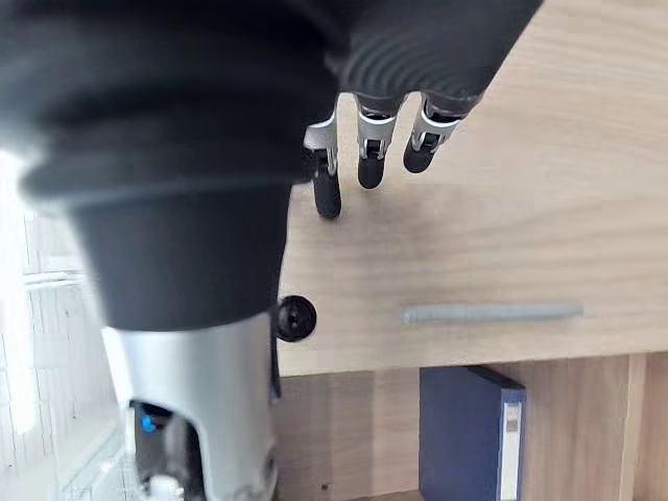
Does the gap between the lens and the surface at <521, 140> exceed 19 cm? True or false?

true

Please compute the straight-line distance between the surface at <318, 143> and the surface at <521, 140>.

The estimated distance from the surface at <521, 140> to the surface at <318, 143> is 19.3 cm.

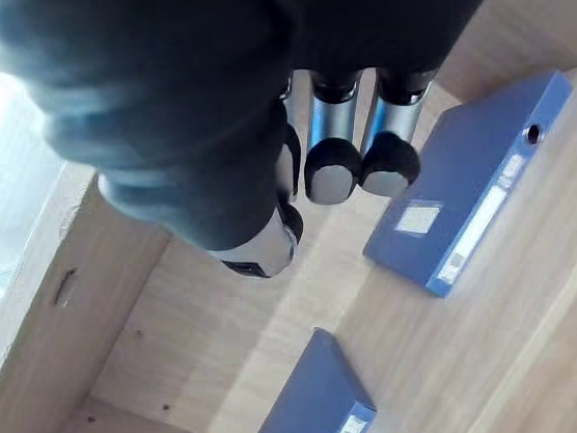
Does the gap between the lens and the surface at <225, 124> exceed 8 cm? True or false?

false

Please compute the straight-line distance between the surface at <395, 178> and the surface at <198, 262>.

The estimated distance from the surface at <198, 262> to the surface at <395, 178> is 43.8 cm.

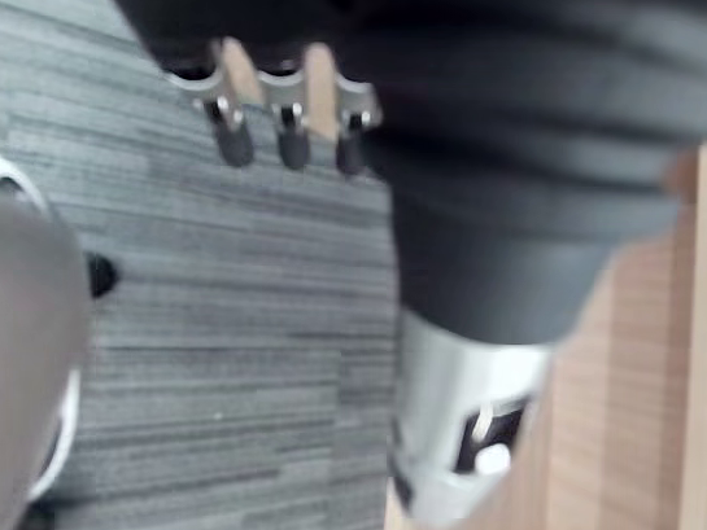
Does the gap between the lens and the surface at <454, 318> exceed 6 cm? True or false?

true

Please compute the straight-line distance between the surface at <454, 318> and the surface at <533, 350>.

The estimated distance from the surface at <533, 350> to the surface at <454, 318> is 1.8 cm.

